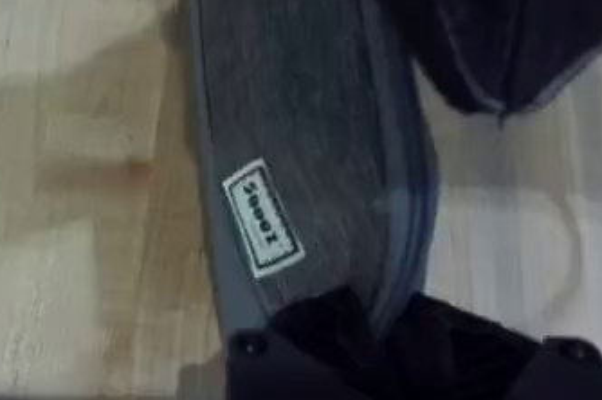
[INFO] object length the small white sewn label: 37 millimeters
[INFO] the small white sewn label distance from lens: 222 millimeters
